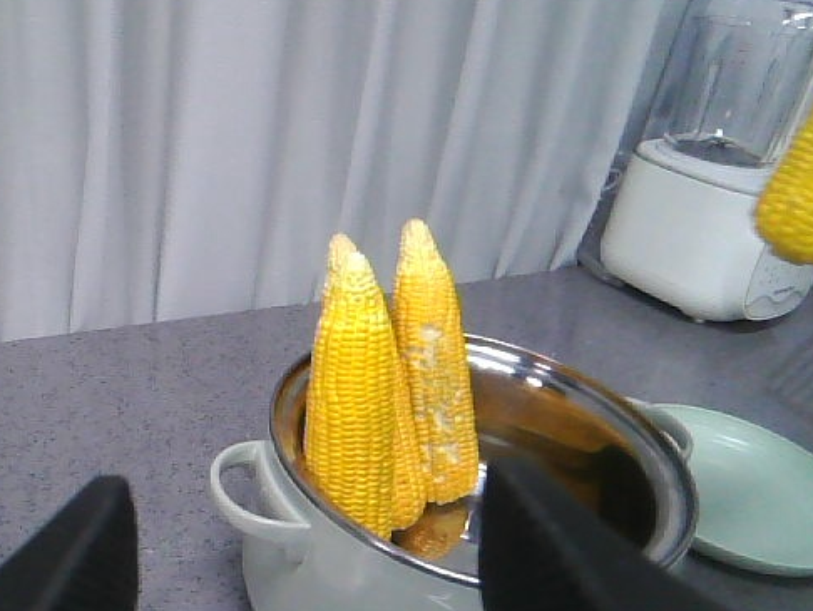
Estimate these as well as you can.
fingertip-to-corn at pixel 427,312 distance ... 16.2 inches.
